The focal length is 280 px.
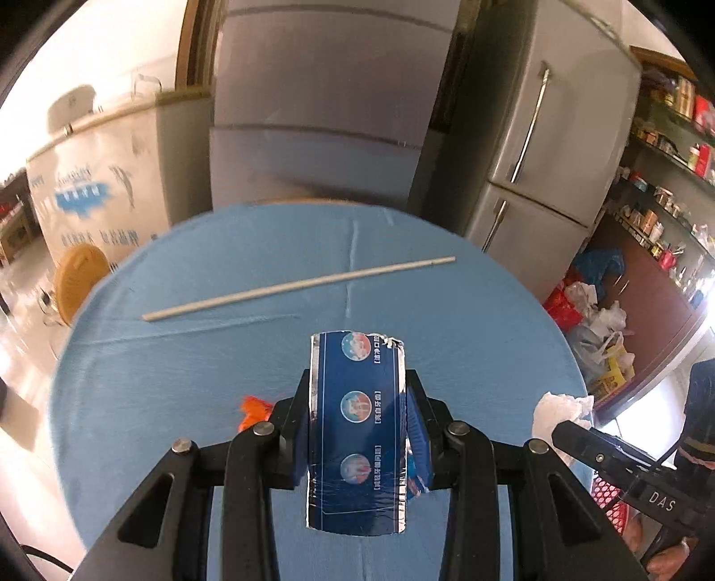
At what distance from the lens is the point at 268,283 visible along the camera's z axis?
0.402 metres

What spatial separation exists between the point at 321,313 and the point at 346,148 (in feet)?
1.556

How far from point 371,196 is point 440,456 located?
2.407 feet

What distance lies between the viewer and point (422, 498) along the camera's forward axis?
0.223 metres

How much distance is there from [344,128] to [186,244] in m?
0.455

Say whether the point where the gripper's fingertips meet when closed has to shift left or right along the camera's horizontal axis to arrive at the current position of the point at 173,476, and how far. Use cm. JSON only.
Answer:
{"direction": "left", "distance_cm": 5.1}

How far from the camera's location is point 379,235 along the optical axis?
56.0cm

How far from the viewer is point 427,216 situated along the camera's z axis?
1320 mm

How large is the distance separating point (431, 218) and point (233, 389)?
1205mm

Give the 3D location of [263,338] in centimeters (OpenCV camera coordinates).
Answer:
(-11.8, 4.0, 33.1)

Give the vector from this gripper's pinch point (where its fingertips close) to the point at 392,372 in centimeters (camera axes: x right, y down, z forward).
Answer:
(1.4, -0.8, -2.4)

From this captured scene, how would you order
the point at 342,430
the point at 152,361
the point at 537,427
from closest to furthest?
the point at 342,430, the point at 537,427, the point at 152,361

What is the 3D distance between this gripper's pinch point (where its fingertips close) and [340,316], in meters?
0.252

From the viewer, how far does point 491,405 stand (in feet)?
1.031

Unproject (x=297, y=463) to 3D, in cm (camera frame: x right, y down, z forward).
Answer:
(-1.8, 4.8, 7.3)

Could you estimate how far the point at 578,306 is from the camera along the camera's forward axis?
93.5 centimetres

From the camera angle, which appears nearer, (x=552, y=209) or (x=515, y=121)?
(x=515, y=121)

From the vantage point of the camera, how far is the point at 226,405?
25.9cm

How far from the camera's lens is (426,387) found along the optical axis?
32.1 centimetres

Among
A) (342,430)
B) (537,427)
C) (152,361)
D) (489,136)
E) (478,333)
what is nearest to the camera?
(342,430)

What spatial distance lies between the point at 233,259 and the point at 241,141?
0.398 metres

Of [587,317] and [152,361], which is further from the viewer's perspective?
[587,317]

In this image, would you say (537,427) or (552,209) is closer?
(537,427)

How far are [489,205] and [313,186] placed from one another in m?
0.528

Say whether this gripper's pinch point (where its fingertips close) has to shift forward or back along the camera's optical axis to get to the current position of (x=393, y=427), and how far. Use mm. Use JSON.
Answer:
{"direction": "back", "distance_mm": 33}

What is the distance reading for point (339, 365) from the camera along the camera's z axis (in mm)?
102

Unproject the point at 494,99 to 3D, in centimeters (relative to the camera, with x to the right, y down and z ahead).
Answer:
(45.3, -67.8, 62.2)
